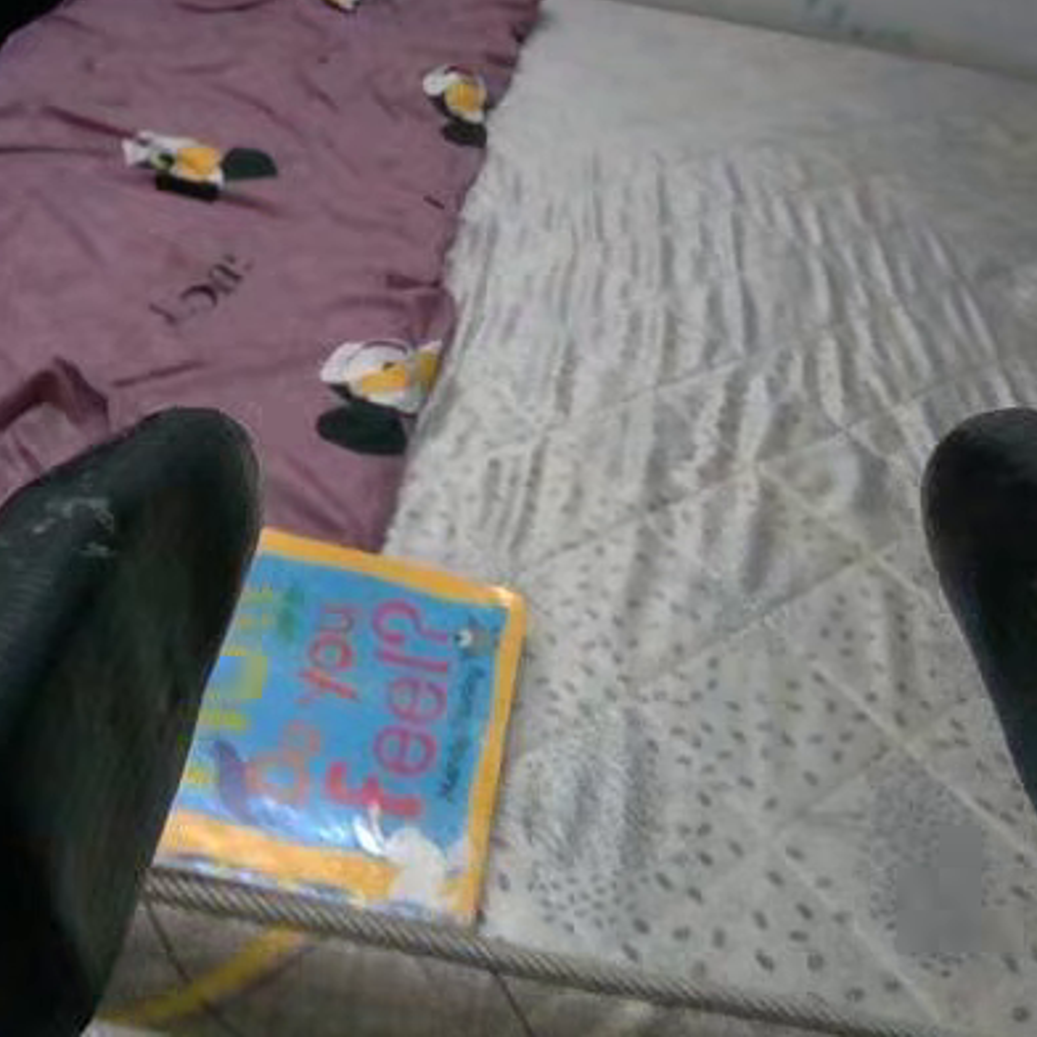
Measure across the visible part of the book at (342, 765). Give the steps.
Physical size ≈ 16.2 cm
Edges: (315, 892), (387, 558)
Size in pixels = √((387 - 315)² + (892 - 558)²) = 342 px
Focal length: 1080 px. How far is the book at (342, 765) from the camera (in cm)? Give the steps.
Depth = focal length · physical size / size in pixels = 1080 · 16.2 / 342 = 51.2 cm
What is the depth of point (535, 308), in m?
0.82
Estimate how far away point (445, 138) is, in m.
1.00
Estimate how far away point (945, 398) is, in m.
0.80
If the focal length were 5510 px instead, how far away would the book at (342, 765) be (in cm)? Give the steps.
Depth = focal length · physical size / size in pixels = 5510 · 16.2 / 342 = 261.0 cm
